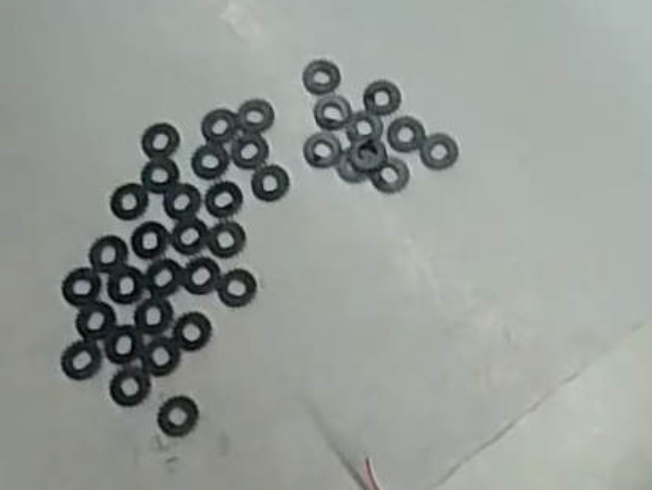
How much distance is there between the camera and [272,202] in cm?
27.4

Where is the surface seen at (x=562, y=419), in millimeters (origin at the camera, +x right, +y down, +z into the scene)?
(62, 45, 254)

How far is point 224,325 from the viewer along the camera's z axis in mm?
269

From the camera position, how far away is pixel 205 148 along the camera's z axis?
278mm

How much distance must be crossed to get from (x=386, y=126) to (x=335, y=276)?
0.045 metres

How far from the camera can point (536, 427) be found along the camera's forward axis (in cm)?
25.4

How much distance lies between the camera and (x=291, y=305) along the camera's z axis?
267mm

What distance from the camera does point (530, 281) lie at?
26.2cm

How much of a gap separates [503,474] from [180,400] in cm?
8.6

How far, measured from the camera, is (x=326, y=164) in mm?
274

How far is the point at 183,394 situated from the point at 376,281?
59 millimetres

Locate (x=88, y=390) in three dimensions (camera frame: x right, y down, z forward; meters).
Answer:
(-0.062, 0.038, 0.266)

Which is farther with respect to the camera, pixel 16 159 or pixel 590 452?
pixel 16 159

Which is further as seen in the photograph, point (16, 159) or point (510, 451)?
point (16, 159)

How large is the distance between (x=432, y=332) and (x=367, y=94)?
70 mm

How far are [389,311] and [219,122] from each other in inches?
2.85

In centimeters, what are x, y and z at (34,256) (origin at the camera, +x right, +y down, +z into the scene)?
(-7.9, 0.3, 27.4)

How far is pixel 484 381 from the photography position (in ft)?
0.845

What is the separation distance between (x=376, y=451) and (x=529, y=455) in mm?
39

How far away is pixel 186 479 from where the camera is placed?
0.852ft
